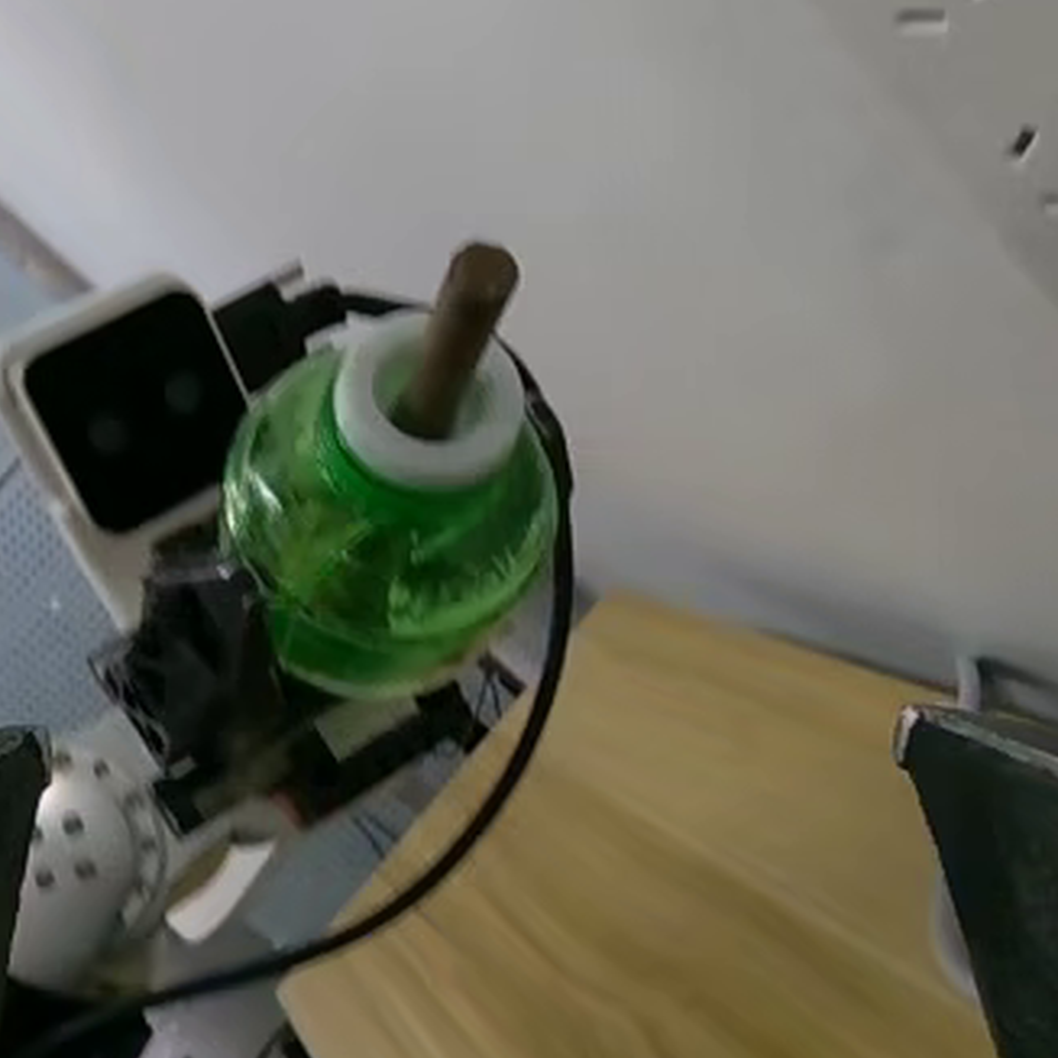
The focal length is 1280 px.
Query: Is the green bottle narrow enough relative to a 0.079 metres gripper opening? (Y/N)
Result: Y.
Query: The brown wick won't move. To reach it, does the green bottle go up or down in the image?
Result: up
